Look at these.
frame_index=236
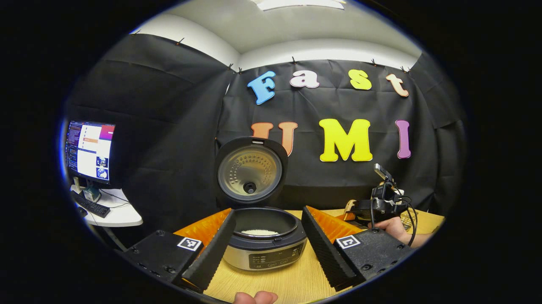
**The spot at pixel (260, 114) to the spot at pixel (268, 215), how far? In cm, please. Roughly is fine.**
It comes to 80 centimetres.

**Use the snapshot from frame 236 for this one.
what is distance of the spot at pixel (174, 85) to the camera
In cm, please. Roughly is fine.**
Around 64 centimetres.

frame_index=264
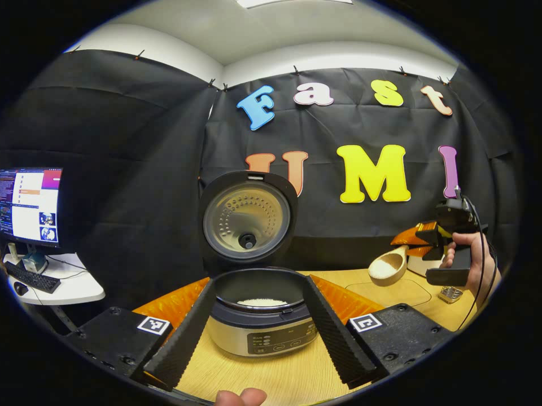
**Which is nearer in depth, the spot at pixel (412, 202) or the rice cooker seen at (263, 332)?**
Going with the rice cooker seen at (263, 332).

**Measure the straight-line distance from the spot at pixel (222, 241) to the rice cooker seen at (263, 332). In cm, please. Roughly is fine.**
approx 24 centimetres

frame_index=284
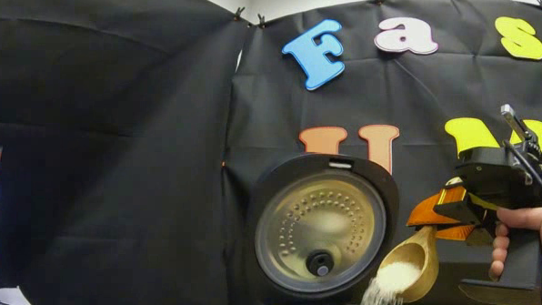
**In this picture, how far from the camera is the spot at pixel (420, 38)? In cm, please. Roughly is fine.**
88 centimetres, roughly.

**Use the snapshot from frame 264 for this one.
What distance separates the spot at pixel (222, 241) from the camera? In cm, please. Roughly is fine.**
37 centimetres or so.

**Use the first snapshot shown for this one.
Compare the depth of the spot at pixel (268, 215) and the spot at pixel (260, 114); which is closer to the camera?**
The spot at pixel (268, 215) is nearer the lens.

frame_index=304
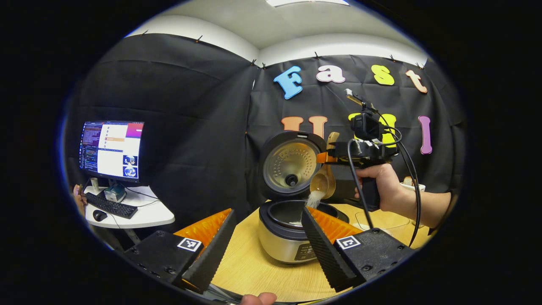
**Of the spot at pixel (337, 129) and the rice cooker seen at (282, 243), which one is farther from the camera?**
It's the spot at pixel (337, 129).

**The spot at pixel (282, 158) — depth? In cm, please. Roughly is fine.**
39 centimetres or so.

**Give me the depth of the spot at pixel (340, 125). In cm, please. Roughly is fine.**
Roughly 77 centimetres from the viewpoint.

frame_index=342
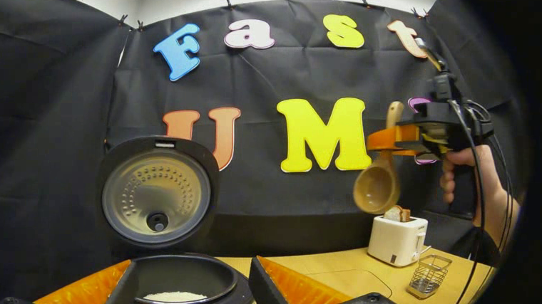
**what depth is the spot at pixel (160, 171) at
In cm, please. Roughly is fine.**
The camera is 33 centimetres from the spot at pixel (160, 171).

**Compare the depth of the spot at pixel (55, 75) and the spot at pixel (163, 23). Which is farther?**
The more distant is the spot at pixel (163, 23).

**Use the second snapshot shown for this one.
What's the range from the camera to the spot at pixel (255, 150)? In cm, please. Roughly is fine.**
Roughly 93 centimetres.

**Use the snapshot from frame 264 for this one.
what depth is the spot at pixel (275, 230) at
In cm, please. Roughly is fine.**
It's 42 centimetres away.

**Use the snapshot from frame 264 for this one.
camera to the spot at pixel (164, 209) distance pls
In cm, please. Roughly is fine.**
The spot at pixel (164, 209) sits about 79 centimetres away.

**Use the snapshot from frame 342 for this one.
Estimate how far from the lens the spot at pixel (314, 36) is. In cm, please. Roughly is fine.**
90 centimetres from the camera.

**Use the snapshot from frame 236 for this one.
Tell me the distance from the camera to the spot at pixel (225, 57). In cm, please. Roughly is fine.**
Roughly 134 centimetres from the viewpoint.

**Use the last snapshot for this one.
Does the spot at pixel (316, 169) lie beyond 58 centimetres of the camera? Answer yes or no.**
Yes.

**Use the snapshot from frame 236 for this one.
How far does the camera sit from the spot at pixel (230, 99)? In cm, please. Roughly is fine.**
102 centimetres from the camera.

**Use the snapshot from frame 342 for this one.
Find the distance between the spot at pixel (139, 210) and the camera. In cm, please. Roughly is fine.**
The depth is 32 centimetres.

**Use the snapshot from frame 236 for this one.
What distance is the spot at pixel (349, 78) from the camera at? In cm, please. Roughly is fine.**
Depth: 73 centimetres.

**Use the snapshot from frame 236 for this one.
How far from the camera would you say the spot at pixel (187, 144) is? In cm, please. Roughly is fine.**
78 centimetres.

